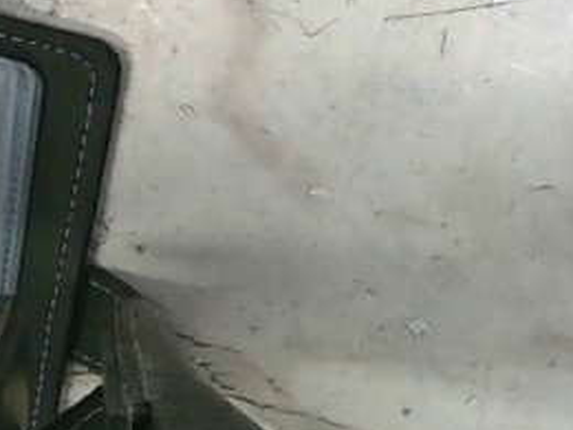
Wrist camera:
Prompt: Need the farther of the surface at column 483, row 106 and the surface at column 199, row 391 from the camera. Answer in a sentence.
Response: The surface at column 483, row 106 lies farther out.

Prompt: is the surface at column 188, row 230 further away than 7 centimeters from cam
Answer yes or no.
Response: yes

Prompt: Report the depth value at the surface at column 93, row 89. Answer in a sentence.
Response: Its depth is about 15.3 centimeters.

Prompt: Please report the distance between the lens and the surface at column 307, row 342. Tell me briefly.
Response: Looks like 17.1 centimeters.

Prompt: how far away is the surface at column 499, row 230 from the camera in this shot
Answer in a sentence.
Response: The camera is 15.6 centimeters from the surface at column 499, row 230.

